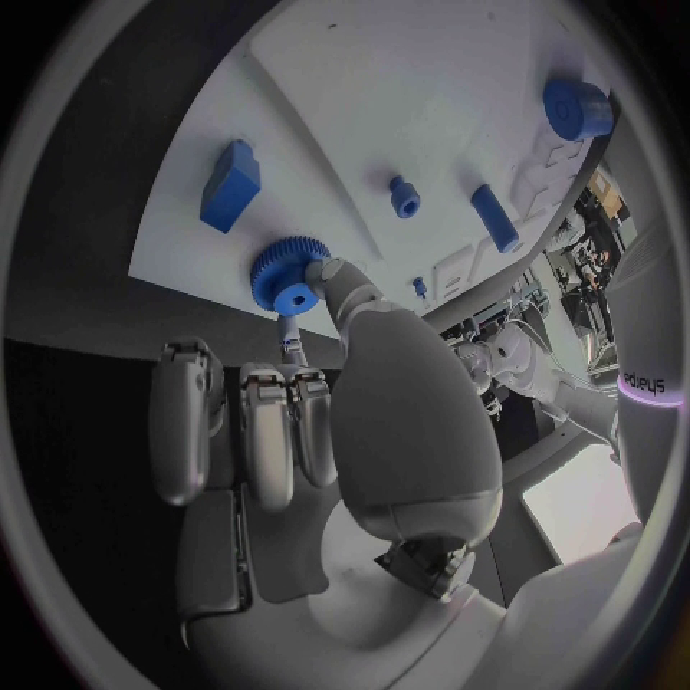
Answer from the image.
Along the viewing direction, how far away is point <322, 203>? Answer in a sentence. I'd estimate 9.5 centimeters.
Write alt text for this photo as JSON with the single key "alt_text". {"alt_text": "Wrist-camera view of a grey robotic hand holding a blue gear beside a pale board with several other blue parts on it."}
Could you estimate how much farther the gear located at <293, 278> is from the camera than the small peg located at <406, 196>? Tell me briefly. Around 4.1 centimeters deeper.
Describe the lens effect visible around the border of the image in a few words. Circular fisheye view with dark corners
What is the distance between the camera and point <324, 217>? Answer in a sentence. I'd estimate 10.4 centimeters.
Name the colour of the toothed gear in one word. Blue
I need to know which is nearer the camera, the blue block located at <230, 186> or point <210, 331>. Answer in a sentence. The blue block located at <230, 186> is in front.
